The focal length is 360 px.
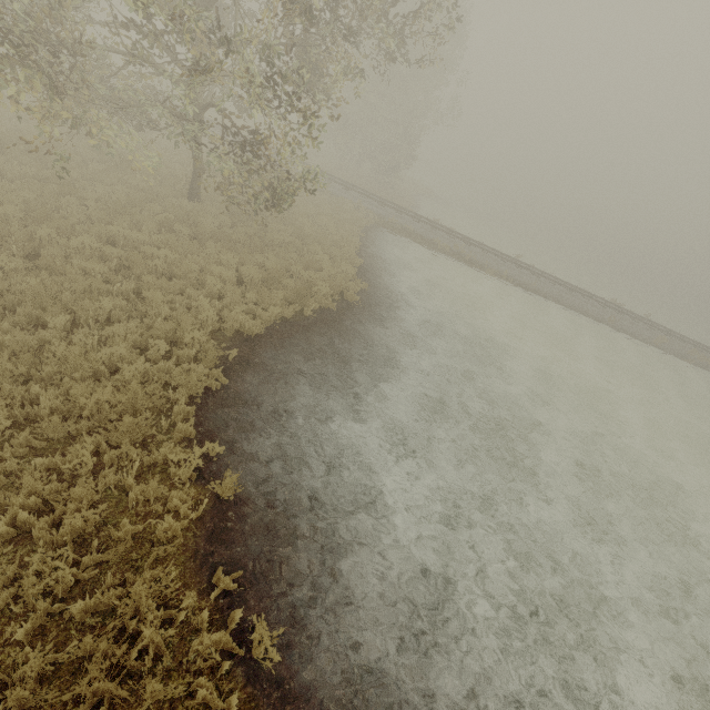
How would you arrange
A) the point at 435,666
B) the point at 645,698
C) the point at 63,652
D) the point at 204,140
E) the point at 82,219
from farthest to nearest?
the point at 204,140, the point at 82,219, the point at 645,698, the point at 435,666, the point at 63,652

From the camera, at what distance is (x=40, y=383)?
607 centimetres

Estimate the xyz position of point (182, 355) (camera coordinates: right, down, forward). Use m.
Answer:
(-3.71, 0.01, 7.63)

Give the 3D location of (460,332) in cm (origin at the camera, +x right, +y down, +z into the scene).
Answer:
(456, -98, 1527)

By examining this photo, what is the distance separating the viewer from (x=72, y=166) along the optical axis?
41.3ft

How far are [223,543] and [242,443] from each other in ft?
6.19

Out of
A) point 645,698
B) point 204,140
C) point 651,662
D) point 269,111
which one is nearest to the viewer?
point 645,698

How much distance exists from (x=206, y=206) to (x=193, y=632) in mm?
13581

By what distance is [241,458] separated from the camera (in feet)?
21.5

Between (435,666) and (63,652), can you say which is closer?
(63,652)

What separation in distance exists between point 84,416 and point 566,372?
17995 millimetres

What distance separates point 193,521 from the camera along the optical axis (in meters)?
5.37

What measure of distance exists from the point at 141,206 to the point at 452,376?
1214 centimetres

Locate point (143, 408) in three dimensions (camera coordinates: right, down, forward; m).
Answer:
(-3.64, 0.93, 6.11)

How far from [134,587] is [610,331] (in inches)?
1192

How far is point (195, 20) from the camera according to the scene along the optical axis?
279 inches

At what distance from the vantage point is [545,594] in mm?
6926

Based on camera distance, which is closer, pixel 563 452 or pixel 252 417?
pixel 252 417

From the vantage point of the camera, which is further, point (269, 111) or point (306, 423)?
point (269, 111)

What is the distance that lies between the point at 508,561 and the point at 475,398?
5178 mm

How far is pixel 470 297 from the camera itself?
19.9 m

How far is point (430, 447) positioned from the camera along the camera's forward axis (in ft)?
29.1

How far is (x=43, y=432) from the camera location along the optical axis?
536cm
